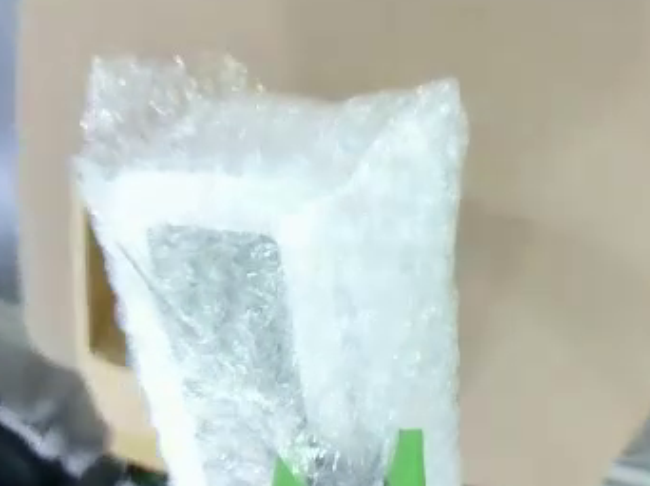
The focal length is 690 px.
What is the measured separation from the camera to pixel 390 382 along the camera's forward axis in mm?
139

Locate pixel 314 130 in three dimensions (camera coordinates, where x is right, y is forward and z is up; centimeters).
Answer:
(-0.2, 14.3, 2.4)

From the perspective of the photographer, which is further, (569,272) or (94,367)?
(94,367)

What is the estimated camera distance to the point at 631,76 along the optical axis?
1.396ft

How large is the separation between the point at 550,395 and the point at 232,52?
0.39 meters

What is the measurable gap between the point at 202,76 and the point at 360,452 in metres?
0.10

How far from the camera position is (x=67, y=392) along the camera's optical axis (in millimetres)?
2110

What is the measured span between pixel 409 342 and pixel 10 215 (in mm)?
1861

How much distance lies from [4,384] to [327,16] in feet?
7.01

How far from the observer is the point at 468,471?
0.64 m

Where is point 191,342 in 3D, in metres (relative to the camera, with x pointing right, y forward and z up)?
(-0.029, 0.146, -0.021)

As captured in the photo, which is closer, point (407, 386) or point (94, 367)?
point (407, 386)

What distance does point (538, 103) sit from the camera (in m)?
0.45

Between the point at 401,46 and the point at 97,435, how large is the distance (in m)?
2.08

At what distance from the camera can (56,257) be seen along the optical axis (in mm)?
608

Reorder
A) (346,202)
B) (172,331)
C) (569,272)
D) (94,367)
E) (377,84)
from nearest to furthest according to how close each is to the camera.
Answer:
(346,202), (172,331), (377,84), (569,272), (94,367)

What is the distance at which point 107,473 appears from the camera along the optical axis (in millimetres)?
1924

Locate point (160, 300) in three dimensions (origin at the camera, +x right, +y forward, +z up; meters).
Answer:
(-0.036, 0.146, -0.012)

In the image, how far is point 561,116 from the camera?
45.1 cm

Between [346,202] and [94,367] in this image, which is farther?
[94,367]

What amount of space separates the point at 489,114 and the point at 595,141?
78mm

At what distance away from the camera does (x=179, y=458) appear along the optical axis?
15.8 cm

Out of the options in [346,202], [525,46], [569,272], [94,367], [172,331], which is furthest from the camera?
[94,367]
